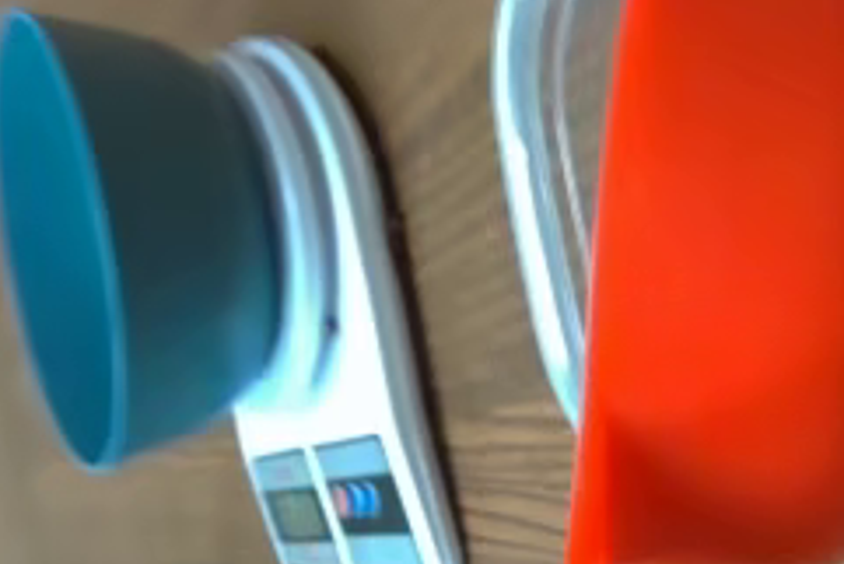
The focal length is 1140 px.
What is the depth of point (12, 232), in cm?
47.6
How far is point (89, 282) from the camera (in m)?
0.49
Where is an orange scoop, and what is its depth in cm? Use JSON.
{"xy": [782, 243], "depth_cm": 9.1}
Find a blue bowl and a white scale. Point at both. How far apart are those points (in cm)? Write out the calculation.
Blue bowl: at (127, 162), depth ≈ 35.2 cm
White scale: at (337, 443), depth ≈ 43.7 cm
Difference across the image ≈ 9.9 cm
Depth difference = 43.7 − 35.2 = 8.5 cm
Straight-line distance = √(difference across the image² + depth difference²) = √(9.9² + 8.5²) = 13.0 cm
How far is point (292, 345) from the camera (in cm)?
41.0
